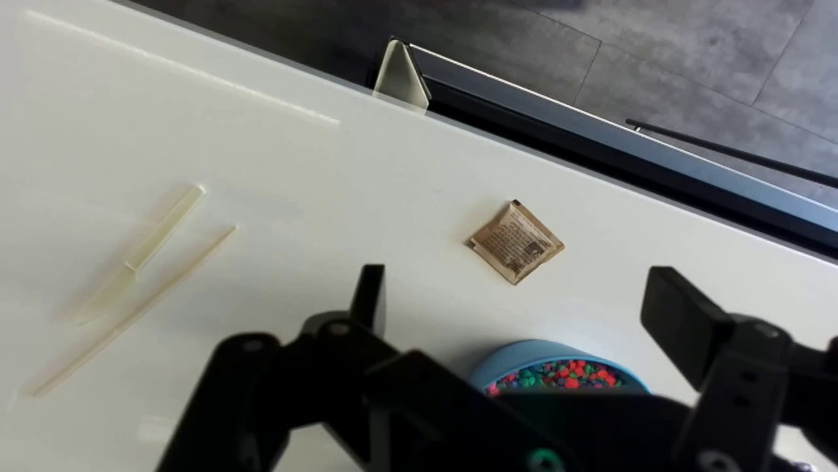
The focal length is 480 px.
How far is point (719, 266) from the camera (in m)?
0.401
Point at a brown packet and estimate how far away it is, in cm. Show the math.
Location: (516, 242)
Edge pixels: (492, 268), (538, 220)
Size in the image = √((538 − 492)² + (268 − 220)²) = 66 px
Actual size ≈ 5.1 cm
Depth = focal length × actual size / size in the image = 480 × 5.1 / 66 = 37.1 cm
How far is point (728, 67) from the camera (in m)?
1.204
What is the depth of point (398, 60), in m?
0.363
